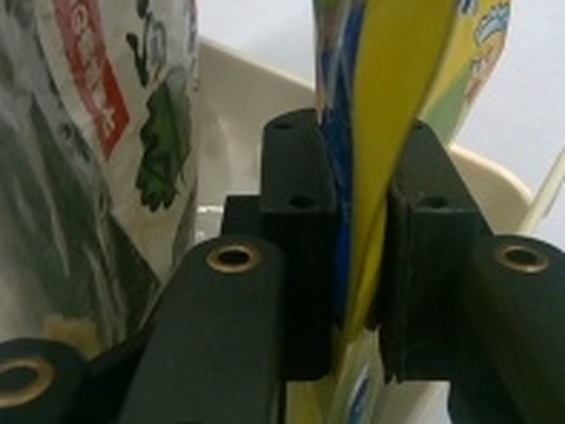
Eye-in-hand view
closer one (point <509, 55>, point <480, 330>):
Point <480, 330>
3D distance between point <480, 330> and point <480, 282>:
6 millimetres
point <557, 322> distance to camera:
64 millimetres
